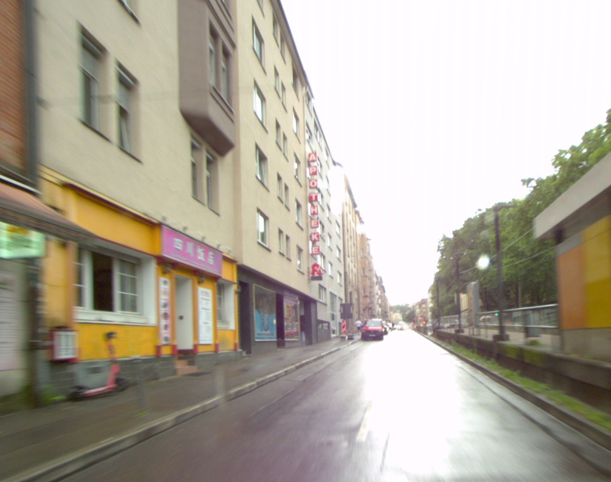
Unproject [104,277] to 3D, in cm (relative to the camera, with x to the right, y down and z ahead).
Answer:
(-523, 107, 1212)

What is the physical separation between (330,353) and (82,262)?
13138mm

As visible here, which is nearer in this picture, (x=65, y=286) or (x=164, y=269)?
(x=65, y=286)

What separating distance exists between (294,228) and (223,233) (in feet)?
30.6

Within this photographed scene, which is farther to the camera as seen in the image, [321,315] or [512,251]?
[512,251]

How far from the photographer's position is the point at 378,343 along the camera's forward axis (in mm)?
32581

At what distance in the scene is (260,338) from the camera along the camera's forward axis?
1817 centimetres

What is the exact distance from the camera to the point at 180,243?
39.5 feet

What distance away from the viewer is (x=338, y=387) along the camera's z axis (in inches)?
415

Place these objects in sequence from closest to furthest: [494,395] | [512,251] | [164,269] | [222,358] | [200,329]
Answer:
[494,395]
[164,269]
[200,329]
[222,358]
[512,251]

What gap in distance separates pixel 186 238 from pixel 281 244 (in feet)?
31.5

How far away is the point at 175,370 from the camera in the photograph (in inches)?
460

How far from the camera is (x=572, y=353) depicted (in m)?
6.59

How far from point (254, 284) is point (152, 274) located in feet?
24.2

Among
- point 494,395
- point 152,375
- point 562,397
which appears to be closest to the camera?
point 562,397

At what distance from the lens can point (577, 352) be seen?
6.40 meters

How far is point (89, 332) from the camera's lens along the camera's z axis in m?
8.62

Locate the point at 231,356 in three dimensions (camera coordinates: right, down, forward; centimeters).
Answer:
(-248, 399, 1476)

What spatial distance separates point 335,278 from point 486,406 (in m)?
32.9

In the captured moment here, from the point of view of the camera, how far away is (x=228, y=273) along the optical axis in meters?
15.5

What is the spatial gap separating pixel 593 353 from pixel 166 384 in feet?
30.9

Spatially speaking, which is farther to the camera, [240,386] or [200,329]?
[200,329]

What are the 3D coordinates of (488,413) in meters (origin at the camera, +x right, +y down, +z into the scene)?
(3.55, 3.27, 7.42)
